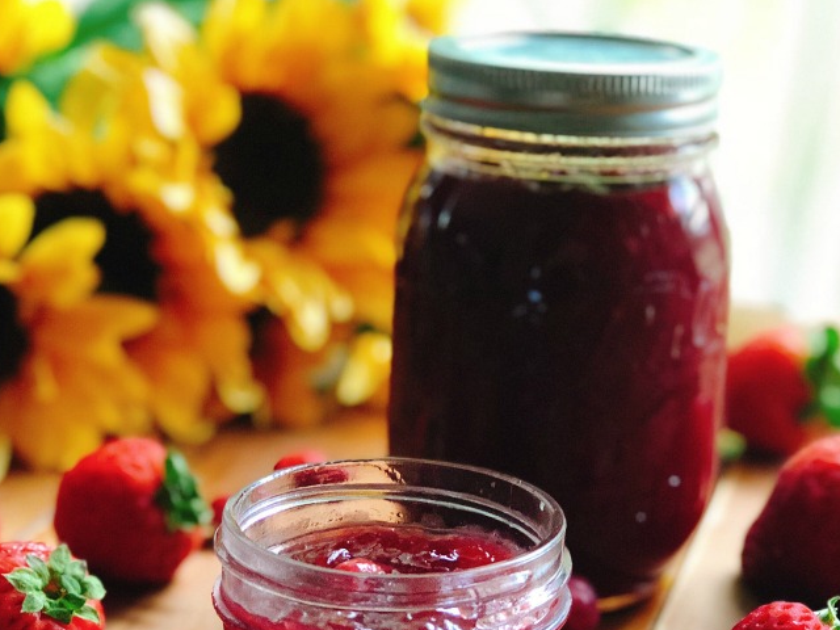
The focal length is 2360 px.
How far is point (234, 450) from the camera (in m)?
0.684
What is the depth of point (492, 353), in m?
0.555
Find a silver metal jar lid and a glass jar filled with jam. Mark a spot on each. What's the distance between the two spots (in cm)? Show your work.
Silver metal jar lid: pixel (572, 84), depth ≈ 53.2 cm
Glass jar filled with jam: pixel (571, 285), depth ≈ 54.5 cm
Gap across the image ≈ 4.4 cm
Depth gap = 54.5 - 53.2 = 1.3 cm
Total distance = sqrt(gap across the image^2 + depth gap^2) = sqrt(4.4^2 + 1.3^2) = 4.6 cm
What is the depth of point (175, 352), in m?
0.666
